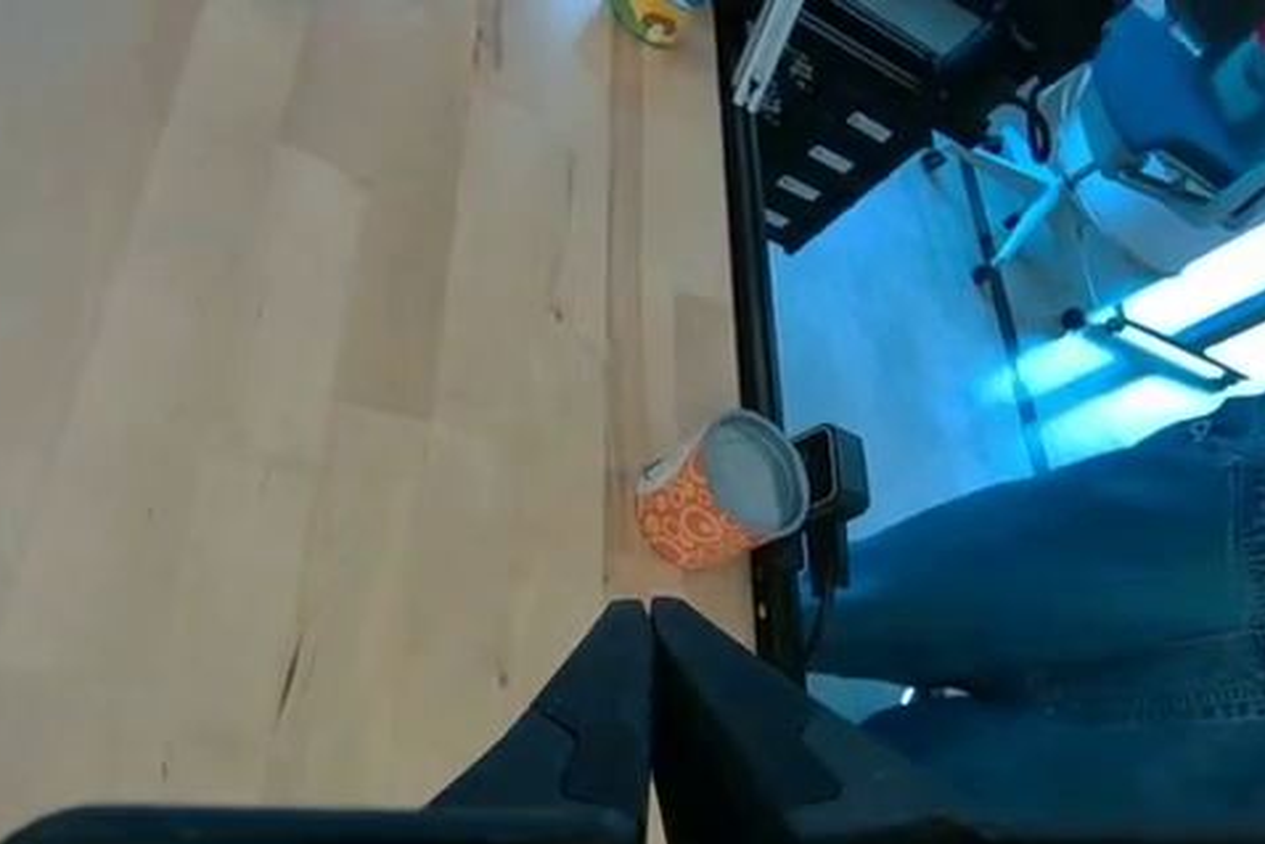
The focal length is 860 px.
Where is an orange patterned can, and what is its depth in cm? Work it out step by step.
Position in the image: (723, 490)
Opposite edges: (653, 544), (794, 450)
Size in pixels = √((794 − 653)² + (544 − 450)²) = 169 px
Actual size ≈ 8.4 cm
Distance = focal length × actual size ÷ size in pixels = 860 × 8.4 ÷ 169 = 42.7 cm
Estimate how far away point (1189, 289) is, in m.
2.973
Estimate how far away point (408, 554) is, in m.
0.370
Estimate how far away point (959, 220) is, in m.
2.624
